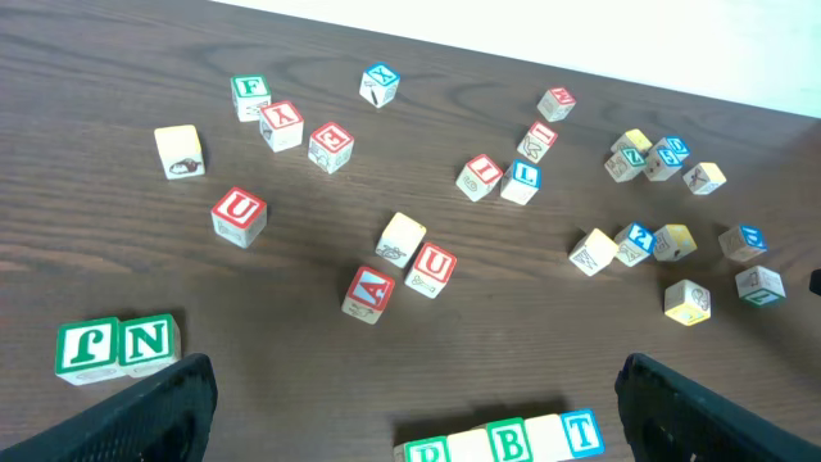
Query: Quick check: the pale-topped wooden cube @ (403,235) or the drawing-faced cube @ (380,77), which is closer to the claw?
Result: the pale-topped wooden cube
